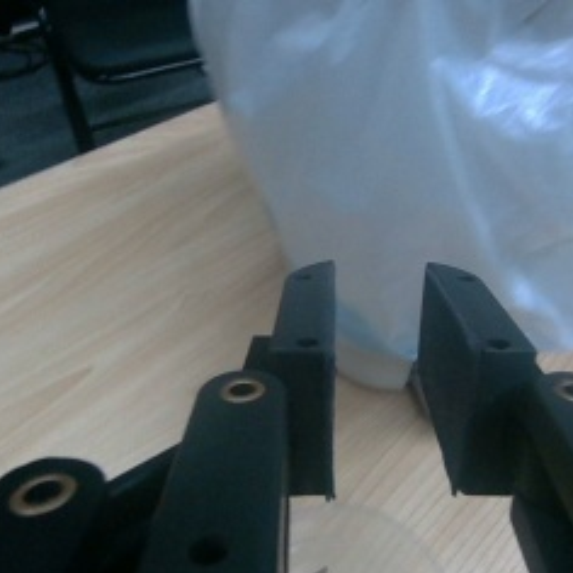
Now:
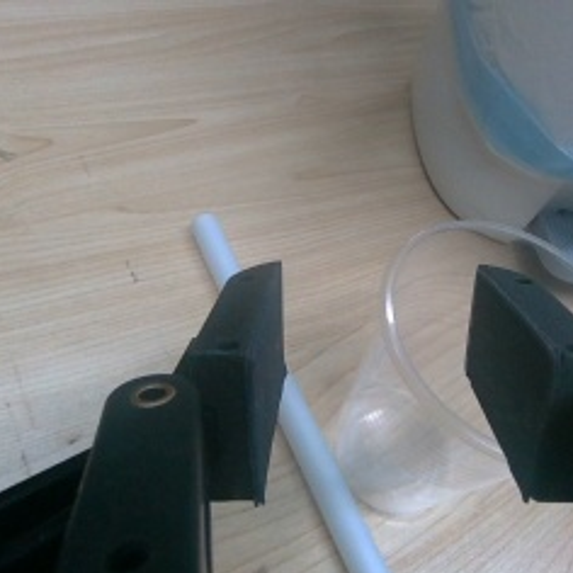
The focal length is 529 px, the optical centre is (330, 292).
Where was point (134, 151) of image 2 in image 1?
[42, 426]
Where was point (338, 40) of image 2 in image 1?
[210, 218]
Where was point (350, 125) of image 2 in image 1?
[235, 312]
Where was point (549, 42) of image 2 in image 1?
[340, 277]
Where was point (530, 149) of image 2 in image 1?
[371, 339]
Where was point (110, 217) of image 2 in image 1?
hidden
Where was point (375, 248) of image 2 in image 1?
hidden
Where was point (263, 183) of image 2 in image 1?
[164, 412]
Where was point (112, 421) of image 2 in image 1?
on the gripper
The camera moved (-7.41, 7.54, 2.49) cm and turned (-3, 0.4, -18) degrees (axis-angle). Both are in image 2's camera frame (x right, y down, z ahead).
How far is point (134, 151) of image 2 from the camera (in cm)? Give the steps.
In image 1: (42, 426)
Lens distortion: small
Without the rotation = (42, 426) rotated by (3, -0.4, 18) degrees = (16, 303)
Disparity in y = 303 - 151 = 152 px
Pixels from centre = 303 - 292 = 11 px
Depth = (focal length * move down - pixels from centre * move ahead) / disparity = (529 * 7.54 - 11 * 2.49) / 152 = (3988.66 - 27.39) / 152 = 3961.27 / 152 = 26.1 cm
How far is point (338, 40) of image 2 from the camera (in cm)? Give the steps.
In image 1: (210, 218)
Lens distortion: small
Without the rotation = (210, 218) rotated by (3, -0.4, 18) degrees = (238, 155)
Disparity in y = 155 - 40 = 115 px
Pixels from centre = 155 - 292 = -137 px
Depth = (focal length * move down - pixels from centre * move ahead) / disparity = (529 * 7.54 - (-137) * 2.49) / 115 = (3988.66 - (-341.13)) / 115 = 4329.79 / 115 = 37.7 cm
